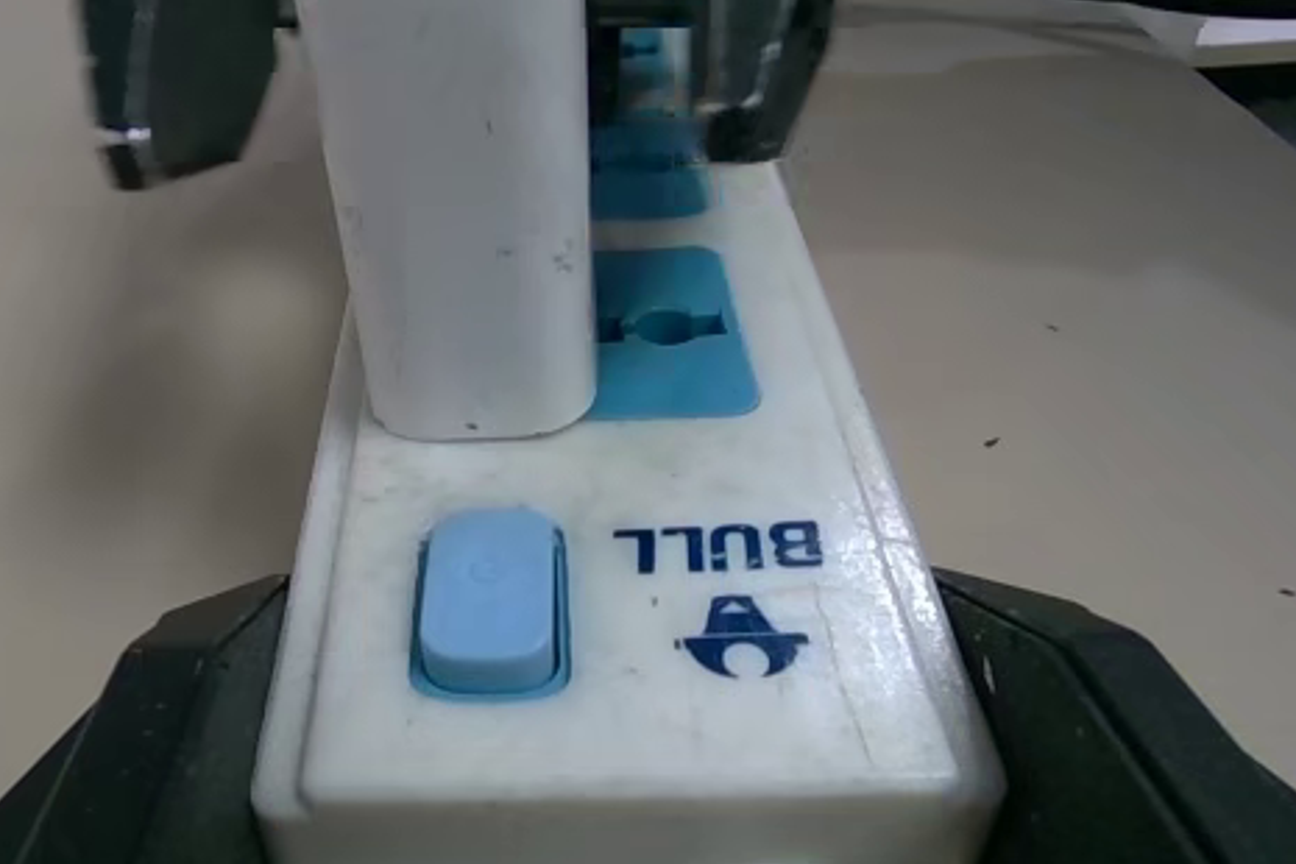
width of the switch? Answer: ~1 cm
From the camera, how far is the switch? Answer: ~9 cm
